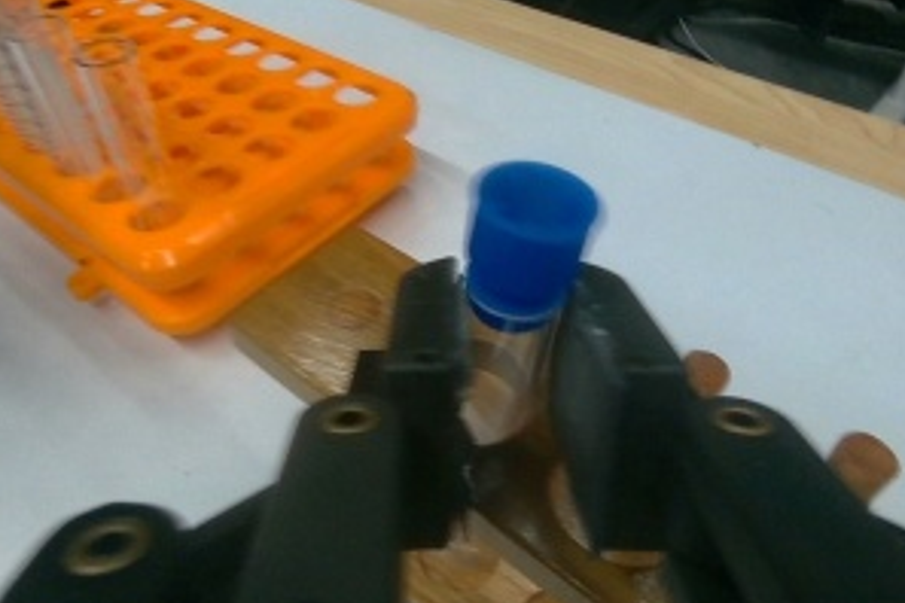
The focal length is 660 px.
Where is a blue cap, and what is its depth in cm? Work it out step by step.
Position in the image: (537, 205)
Opposite edges: (495, 323), (548, 164)
Apparent size = sqrt((548 - 495)^2 + (323 - 164)^2) = 168 px
True size ≈ 2.0 cm
Distance = focal length * true size / apparent size = 660 * 2.0 / 168 = 7.9 cm
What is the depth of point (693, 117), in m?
0.356
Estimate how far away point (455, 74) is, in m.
0.354
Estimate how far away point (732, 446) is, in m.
0.065
